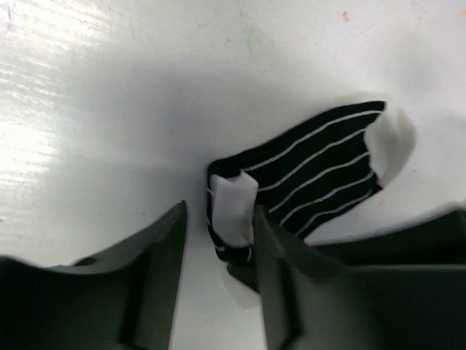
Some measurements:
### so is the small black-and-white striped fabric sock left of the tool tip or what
No.

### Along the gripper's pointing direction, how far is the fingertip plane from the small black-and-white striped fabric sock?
1.6 inches.

